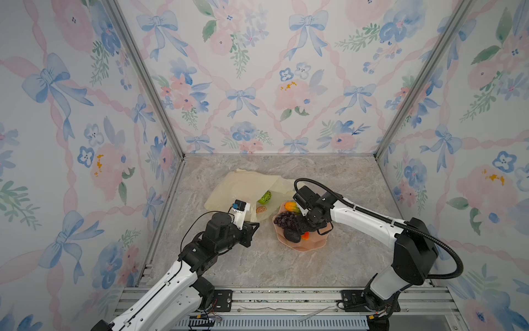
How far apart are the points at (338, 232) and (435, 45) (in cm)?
86.1
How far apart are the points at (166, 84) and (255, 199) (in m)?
0.678
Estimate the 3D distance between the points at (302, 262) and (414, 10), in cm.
104.3
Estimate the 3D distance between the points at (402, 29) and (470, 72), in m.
0.286
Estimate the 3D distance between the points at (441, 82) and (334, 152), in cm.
58.6
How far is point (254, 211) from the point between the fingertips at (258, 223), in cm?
4.7
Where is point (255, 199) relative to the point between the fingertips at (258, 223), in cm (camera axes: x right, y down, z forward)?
-1.4, -8.4, 4.0
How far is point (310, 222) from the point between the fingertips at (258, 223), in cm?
18.9
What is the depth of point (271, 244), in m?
0.896
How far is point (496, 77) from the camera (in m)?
0.625
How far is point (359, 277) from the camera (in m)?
0.815
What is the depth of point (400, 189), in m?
1.086
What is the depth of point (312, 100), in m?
1.024
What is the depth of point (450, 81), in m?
0.799
